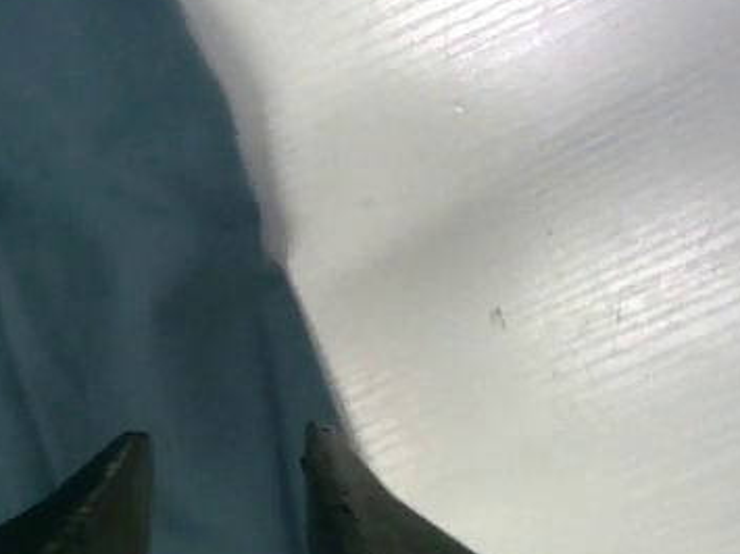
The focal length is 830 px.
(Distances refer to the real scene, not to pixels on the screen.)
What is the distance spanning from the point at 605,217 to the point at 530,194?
0.76 inches

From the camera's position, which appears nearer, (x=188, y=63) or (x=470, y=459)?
(x=188, y=63)

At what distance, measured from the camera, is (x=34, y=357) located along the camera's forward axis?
0.218m

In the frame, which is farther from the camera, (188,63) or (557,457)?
(557,457)

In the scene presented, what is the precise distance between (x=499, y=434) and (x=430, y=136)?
8.1cm

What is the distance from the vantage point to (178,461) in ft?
0.716

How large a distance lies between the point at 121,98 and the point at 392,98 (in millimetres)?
66

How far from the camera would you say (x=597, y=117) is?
0.687 feet

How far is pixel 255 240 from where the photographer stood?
205 millimetres

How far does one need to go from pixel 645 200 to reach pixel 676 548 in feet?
0.315

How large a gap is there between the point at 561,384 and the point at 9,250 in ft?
0.493

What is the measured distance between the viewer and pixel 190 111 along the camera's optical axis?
0.197m

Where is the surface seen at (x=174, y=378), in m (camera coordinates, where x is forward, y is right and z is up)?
(0.213, -0.052, -0.027)

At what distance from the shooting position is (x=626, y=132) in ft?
0.689

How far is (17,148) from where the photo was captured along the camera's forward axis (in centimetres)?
20.2

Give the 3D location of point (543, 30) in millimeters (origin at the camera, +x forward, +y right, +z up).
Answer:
(205, 40, 58)

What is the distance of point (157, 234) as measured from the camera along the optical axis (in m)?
0.204

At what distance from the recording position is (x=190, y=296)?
20.8 centimetres

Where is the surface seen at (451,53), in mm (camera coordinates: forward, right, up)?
(206, 19, 53)

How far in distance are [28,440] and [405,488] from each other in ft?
0.356

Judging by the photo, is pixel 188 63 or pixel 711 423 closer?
pixel 188 63
